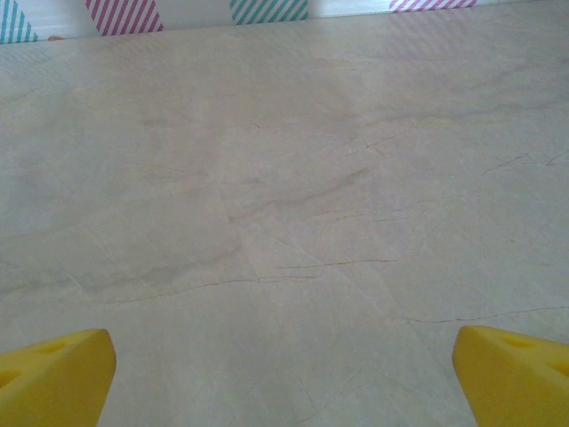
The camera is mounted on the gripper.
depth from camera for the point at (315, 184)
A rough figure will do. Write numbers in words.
two hundred twenty-five millimetres
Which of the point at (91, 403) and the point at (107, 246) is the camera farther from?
the point at (107, 246)
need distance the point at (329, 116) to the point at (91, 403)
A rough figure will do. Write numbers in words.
two hundred thirty-eight millimetres
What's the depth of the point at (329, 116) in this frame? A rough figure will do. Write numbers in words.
two hundred seventy millimetres
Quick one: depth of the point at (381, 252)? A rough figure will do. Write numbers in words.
one hundred eighty-eight millimetres
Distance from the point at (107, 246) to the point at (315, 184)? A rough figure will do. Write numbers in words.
one hundred thirty-five millimetres
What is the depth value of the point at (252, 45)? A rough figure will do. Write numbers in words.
three hundred sixty-three millimetres
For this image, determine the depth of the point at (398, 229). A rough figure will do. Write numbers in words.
one hundred ninety-six millimetres
